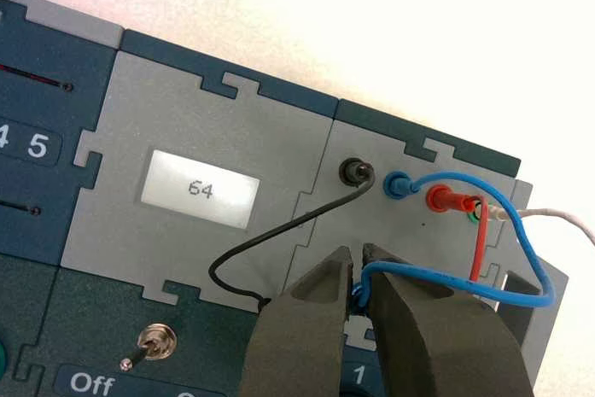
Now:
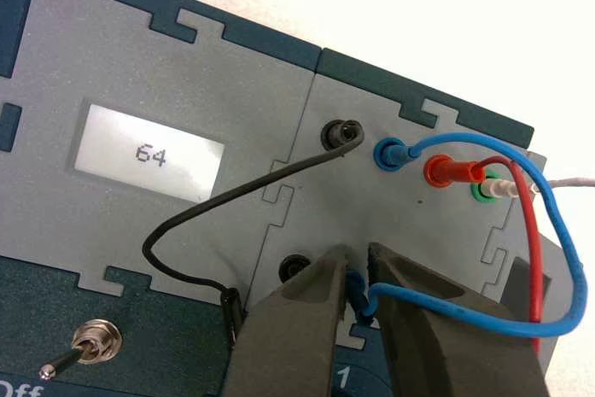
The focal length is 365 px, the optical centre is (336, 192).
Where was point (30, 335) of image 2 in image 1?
[105, 336]
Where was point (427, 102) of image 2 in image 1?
[427, 140]
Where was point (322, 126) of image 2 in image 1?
[340, 163]
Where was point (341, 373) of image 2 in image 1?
[357, 371]
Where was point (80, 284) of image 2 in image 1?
[144, 295]
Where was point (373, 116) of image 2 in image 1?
[382, 153]
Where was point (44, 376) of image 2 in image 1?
[124, 367]
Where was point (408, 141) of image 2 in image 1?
[412, 174]
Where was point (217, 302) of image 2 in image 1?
[255, 310]
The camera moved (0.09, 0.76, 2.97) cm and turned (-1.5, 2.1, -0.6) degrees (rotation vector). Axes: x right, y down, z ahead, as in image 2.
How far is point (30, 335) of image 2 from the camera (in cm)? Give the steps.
Match in image 1: (105, 336)
Lens distortion: small
With the camera's turn undone = (105, 336) rotated by (1.5, -2.1, 0.6) degrees = (87, 326)
Disparity in x = 87 - 30 = 57 px
Pixels from centre = 87 - 336 = -249 px
Depth = (focal length · move right - pixels from centre · move ahead) / disparity = (365 · 0.09 - (-249) · 2.97) / 57 = (32.85 - (-739.53)) / 57 = 772.38 / 57 = 13.6 cm
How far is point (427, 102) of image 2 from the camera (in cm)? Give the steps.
Match in image 1: (427, 140)
Lens distortion: small
With the camera's turn undone = (427, 140) rotated by (1.5, -2.1, 0.6) degrees = (414, 132)
Disparity in y = 132 - 102 = 30 px
Pixels from centre = 132 - 192 = -60 px
Depth = (focal length · move down - pixels from centre · move ahead) / disparity = (365 · 0.76 - (-60) · 2.97) / 30 = (277.4 - (-178.2)) / 30 = 455.6 / 30 = 15.2 cm
